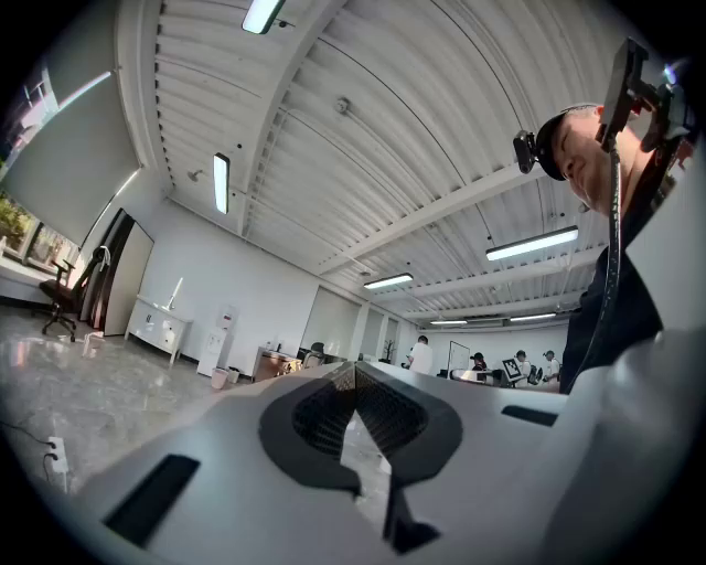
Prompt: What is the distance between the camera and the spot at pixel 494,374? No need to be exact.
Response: 1ft

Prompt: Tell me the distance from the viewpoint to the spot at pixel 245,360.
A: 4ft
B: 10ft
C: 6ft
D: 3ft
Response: B: 10ft

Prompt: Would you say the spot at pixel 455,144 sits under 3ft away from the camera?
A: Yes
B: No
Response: B: No

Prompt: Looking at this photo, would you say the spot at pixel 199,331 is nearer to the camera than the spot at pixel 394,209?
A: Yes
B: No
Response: B: No

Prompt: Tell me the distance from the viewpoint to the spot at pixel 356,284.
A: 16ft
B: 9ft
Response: A: 16ft

